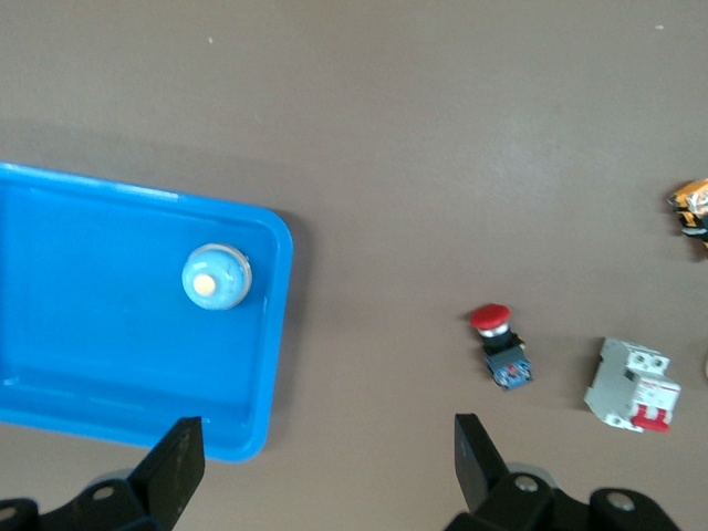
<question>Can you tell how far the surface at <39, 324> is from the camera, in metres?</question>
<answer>Estimated at 0.450 m.</answer>
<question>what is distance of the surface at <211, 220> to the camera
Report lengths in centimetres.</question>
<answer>The camera is 42.0 cm from the surface at <211, 220>.</answer>
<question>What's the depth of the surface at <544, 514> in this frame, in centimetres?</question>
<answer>It's roughly 9.5 cm from the lens.</answer>
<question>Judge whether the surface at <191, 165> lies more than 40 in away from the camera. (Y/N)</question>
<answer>N</answer>
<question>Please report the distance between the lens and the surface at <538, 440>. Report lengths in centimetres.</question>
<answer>Close to 45.6 cm.</answer>
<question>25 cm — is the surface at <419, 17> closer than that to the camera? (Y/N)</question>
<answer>N</answer>
